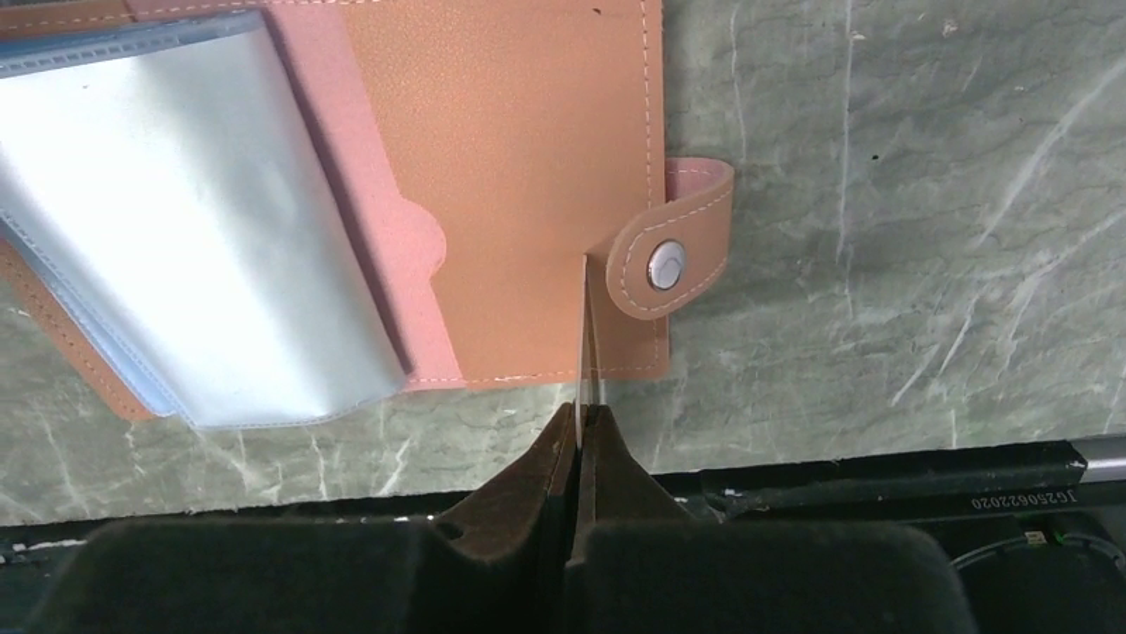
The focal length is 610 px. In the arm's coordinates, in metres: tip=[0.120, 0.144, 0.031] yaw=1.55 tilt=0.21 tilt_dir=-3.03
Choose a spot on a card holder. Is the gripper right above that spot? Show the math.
Card holder: pixel (172, 214)
Where the gripper would land: (588, 363)
Gap right in the image ≈ -0.081 m
Gap up in the image ≈ 0.052 m
Image right, in the arm's axes = (cos(yaw), sin(yaw)) = (cos(1.55), sin(1.55)) = (0.021, 1.000)
Image up, in the arm's axes = (-sin(yaw), cos(yaw)) = (-1.000, 0.021)
Move = gap right · image right + gap up · image up = -0.081 · (0.021, 1.000) + 0.052 · (-1.000, 0.021) = (-0.054, -0.080) m
Goal = tip + move = (0.120, 0.144) + (-0.054, -0.080) = (0.066, 0.064) m
Distance to move = √((-0.054)² + (-0.080)²) = 0.097 m
Lined up (within 0.02 m)? 0.097 ≥ 0.02, so no
